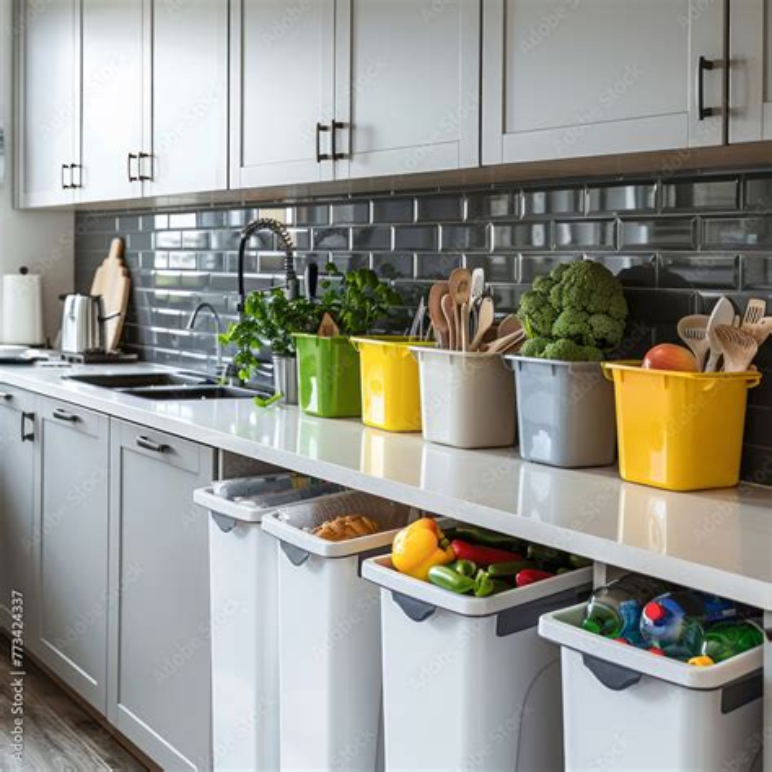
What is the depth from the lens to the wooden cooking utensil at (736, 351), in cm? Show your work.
Edge pixels: (735, 326), (735, 372)
Actual size parallel to the image plane ≈ 8.4 cm
Size in pixels = 372 − 326 = 46 px
Focal length ≈ 1230 px
Distance = focal length × actual size / size in pixels = 1230 × 8.4 / 46 = 224.6 cm
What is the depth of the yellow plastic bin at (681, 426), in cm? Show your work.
Edge pixels: (604, 374), (761, 375)
Actual size parallel to the image plane ≈ 28.1 cm
Size in pixels = √((761 − 604)² + (375 − 374)²) = 157 px
Distance = focal length × actual size / size in pixels = 1230 × 28.1 / 157 = 220.1 cm
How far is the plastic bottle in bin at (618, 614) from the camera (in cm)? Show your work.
Edge pixels: (636, 574), (607, 637)
Actual size parallel to the image plane ≈ 10.2 cm
Size in pixels = √((636 − 607)² + (637 − 574)²) = 69 px
Distance = focal length × actual size / size in pixels = 1230 × 10.2 / 69 = 181.8 cm
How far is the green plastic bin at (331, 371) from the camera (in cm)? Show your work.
Edge pixels: (327, 336), (327, 418)
Actual size parallel to the image plane ≈ 20.4 cm
Size in pixels = 418 − 336 = 82 px
Distance = focal length × actual size / size in pixels = 1230 × 20.4 / 82 = 306.0 cm
